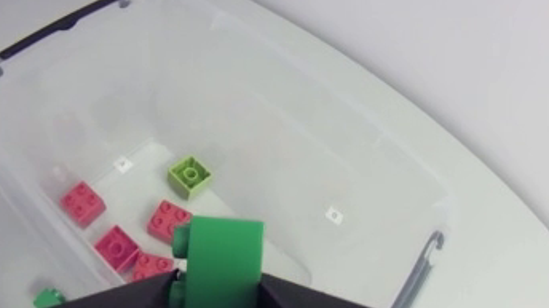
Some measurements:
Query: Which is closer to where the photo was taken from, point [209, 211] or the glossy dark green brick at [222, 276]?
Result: glossy dark green brick at [222, 276]
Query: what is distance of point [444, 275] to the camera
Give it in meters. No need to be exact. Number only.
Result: 0.39
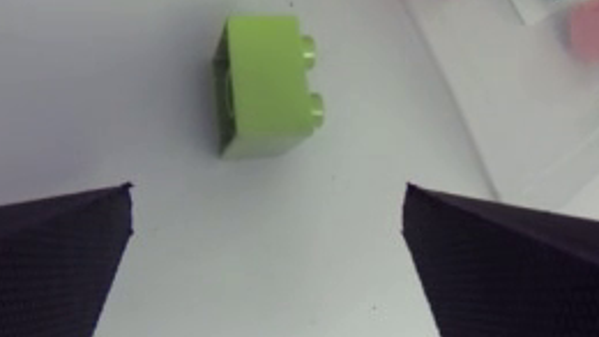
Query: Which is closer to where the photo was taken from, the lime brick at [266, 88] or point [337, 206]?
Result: lime brick at [266, 88]
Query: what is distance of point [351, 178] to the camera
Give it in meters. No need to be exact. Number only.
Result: 0.16
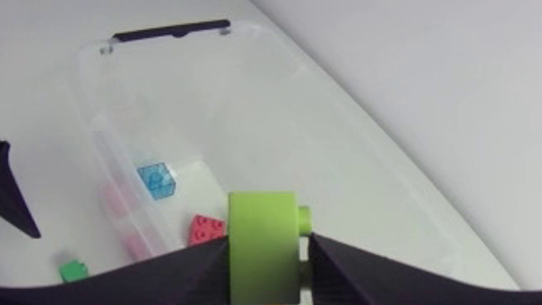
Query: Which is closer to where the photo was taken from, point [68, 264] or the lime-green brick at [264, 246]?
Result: lime-green brick at [264, 246]
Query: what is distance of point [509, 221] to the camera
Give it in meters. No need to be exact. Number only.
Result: 0.53
